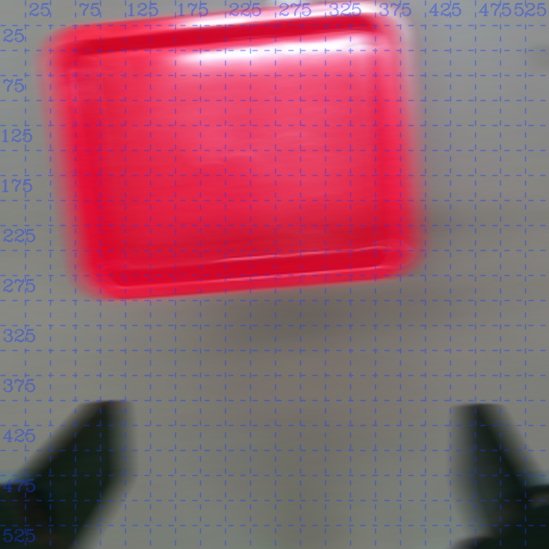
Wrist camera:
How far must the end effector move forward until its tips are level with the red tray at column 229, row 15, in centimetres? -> 38.4 cm
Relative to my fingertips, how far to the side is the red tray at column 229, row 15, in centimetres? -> left: 8.3 cm
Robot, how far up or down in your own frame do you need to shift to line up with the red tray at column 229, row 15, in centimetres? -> up: 19.8 cm
